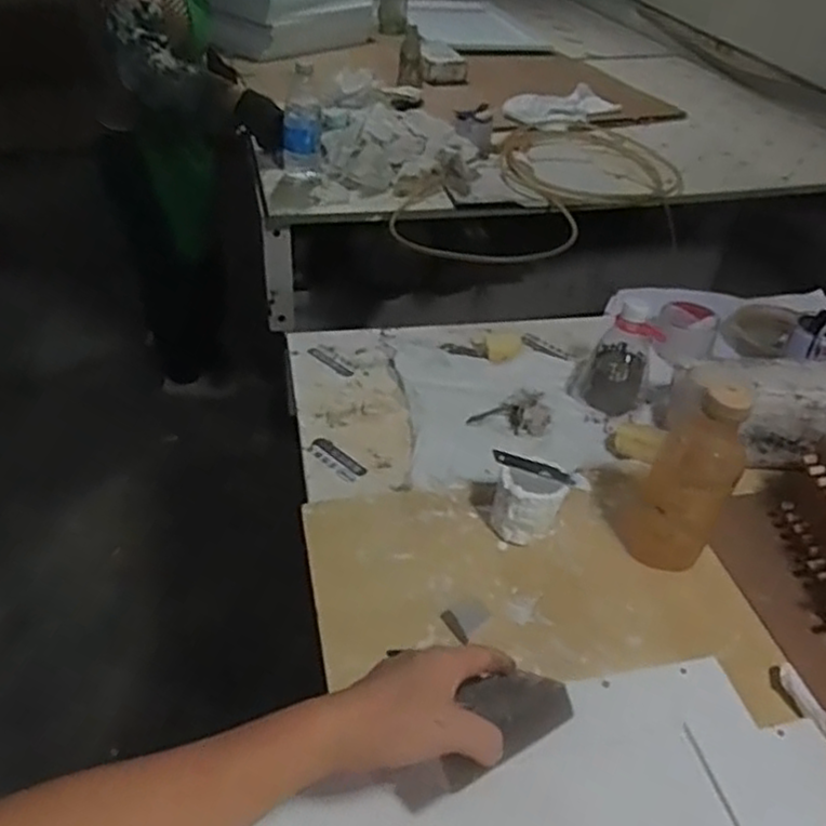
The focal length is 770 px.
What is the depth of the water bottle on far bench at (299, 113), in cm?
137.6
